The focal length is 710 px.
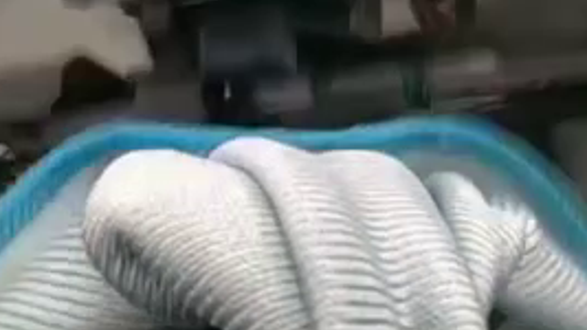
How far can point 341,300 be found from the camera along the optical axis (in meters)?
0.071

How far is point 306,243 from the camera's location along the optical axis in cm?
7.4

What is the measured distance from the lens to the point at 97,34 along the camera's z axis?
9.145 ft

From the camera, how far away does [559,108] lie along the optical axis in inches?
29.42

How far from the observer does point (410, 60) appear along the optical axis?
0.185 meters

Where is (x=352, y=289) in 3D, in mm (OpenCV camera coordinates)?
(6, 12, 71)

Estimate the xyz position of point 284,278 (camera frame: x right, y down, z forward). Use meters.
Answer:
(-0.001, 0.012, 0.076)

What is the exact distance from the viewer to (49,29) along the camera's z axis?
2886 mm

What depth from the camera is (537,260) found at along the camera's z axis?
9.3 centimetres

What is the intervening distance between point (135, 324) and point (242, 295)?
22 mm

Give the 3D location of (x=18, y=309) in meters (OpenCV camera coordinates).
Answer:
(-0.035, 0.018, 0.091)

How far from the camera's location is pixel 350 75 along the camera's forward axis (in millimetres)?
185

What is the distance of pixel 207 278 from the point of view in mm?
75
